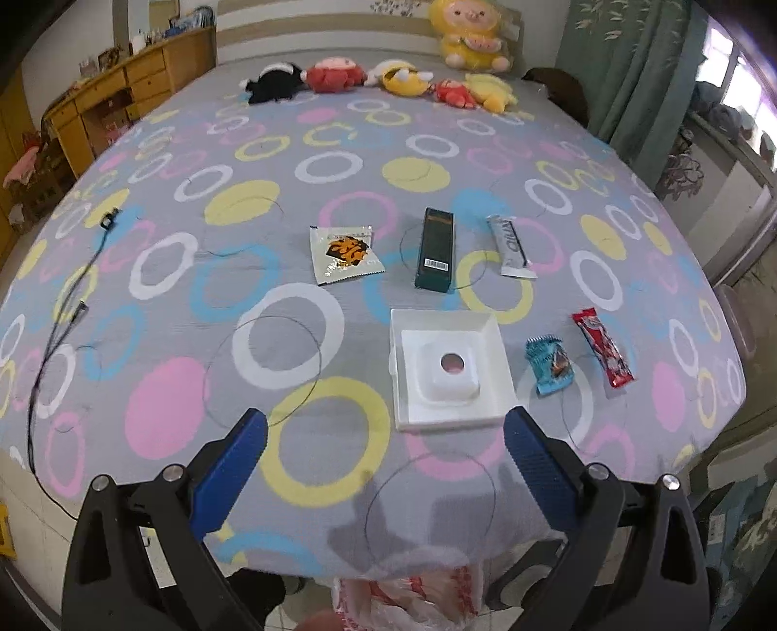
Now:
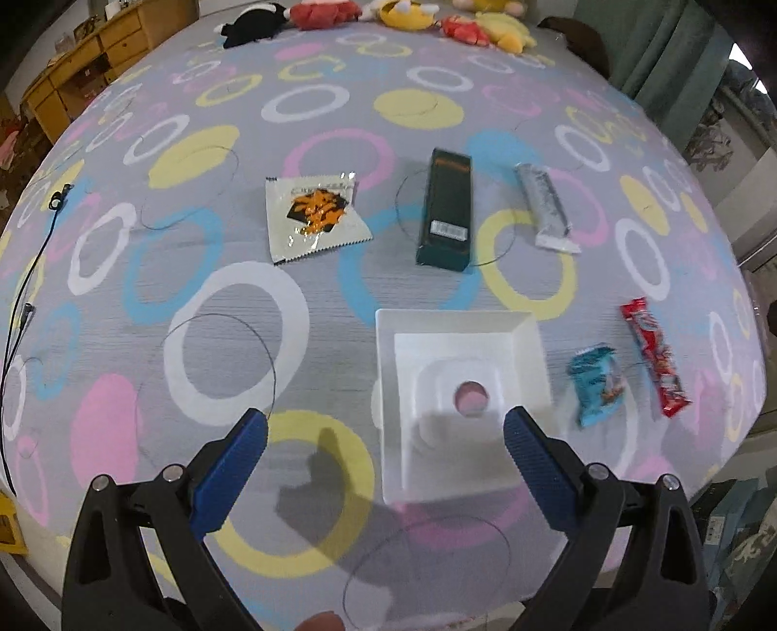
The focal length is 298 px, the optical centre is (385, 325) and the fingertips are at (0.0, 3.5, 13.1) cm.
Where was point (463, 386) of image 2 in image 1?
[447, 356]
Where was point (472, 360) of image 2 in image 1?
[453, 342]
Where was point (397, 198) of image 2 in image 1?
[401, 244]
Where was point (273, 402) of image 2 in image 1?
[319, 372]
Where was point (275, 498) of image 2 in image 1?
[317, 438]
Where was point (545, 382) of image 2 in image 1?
[504, 357]
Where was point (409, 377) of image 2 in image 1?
[412, 351]
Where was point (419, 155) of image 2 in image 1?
[416, 213]
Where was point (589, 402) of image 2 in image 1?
[542, 374]
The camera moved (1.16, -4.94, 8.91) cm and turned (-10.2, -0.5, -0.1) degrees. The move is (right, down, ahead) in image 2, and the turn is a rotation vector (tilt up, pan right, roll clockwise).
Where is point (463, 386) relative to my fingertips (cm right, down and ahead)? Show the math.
In image 1: (447, 356)
Lens distortion: small
With the camera's turn undone = (447, 356) rotated by (10.2, 0.5, 0.1) degrees = (450, 303)
Disparity in y = 303 - 386 = -83 px
Pixels from centre = 303 - 325 = -22 px
Depth = (focal length * move down - pixels from centre * move ahead) / disparity = (298 * (-4.94) - (-22) * 8.91) / (-83) = (-1472.12 - (-196.02)) / (-83) = -1276.1 / (-83) = 15.4 cm
Right of the camera ≈ 4.2 cm
Down from the camera ≈ 3.3 cm
From the fingertips = (right, down, depth) - fingertips = (4.2, 3.3, 15.4) - (0.0, 3.5, 13.1) = (4.2, -0.2, 2.3) cm
Between the fingers? no
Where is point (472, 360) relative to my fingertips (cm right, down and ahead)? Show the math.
In image 1: (453, 342)
Lens distortion: small
With the camera's turn undone = (453, 342) rotated by (10.2, 0.5, 0.1) degrees = (456, 289)
Disparity in y = 289 - 360 = -71 px
Pixels from centre = 289 - 325 = -36 px
Depth = (focal length * move down - pixels from centre * move ahead) / disparity = (298 * (-4.94) - (-36) * 8.91) / (-71) = (-1472.12 - (-320.76)) / (-71) = -1151.36 / (-71) = 16.2 cm
Right of the camera ≈ 4.9 cm
Down from the camera ≈ 2.0 cm
From the fingertips = (right, down, depth) - fingertips = (4.9, 2.0, 16.2) - (0.0, 3.5, 13.1) = (4.9, -1.5, 3.1) cm
Between the fingers? no
